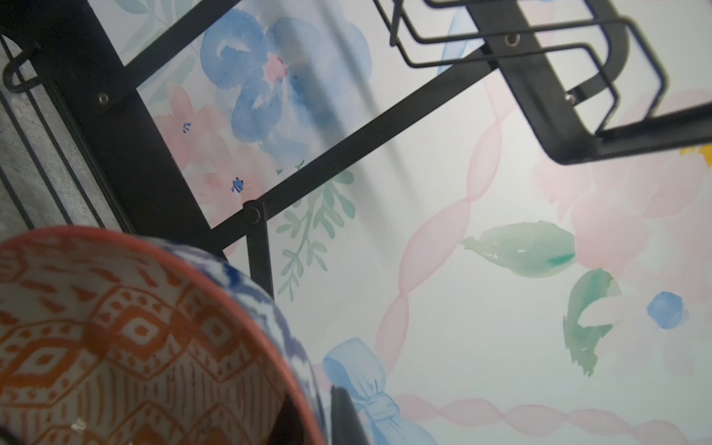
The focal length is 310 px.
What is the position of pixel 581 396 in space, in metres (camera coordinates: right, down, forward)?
(0.198, 0.146, 0.300)

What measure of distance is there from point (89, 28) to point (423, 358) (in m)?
0.33

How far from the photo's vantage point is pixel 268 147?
0.887 feet

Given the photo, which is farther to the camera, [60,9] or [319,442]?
[60,9]

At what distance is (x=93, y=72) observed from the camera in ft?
0.51

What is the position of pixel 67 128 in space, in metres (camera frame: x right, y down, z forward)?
(-0.161, -0.049, 0.154)

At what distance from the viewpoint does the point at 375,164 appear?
0.28 m

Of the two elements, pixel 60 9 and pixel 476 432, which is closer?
pixel 60 9

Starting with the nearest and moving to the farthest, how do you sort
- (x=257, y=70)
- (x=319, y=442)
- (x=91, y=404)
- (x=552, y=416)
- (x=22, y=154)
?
(x=319, y=442) → (x=91, y=404) → (x=22, y=154) → (x=257, y=70) → (x=552, y=416)

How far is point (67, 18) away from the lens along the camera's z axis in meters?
0.15

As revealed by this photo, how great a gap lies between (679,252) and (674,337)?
0.222 feet

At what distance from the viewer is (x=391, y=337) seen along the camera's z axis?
292 mm

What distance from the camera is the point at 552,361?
0.30 metres

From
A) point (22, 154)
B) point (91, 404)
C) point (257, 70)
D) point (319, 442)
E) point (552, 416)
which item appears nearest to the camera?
point (319, 442)

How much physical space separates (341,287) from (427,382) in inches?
4.59

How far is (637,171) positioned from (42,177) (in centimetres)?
41.7

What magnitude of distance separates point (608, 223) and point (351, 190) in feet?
0.70

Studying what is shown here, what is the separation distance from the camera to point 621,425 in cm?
30.2

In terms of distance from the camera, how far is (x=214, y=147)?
26.8 cm

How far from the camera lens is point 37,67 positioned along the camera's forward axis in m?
0.15

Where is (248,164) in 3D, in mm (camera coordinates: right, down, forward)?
(-99, -49, 271)

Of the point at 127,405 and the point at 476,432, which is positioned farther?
the point at 476,432

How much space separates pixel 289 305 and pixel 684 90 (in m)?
0.36
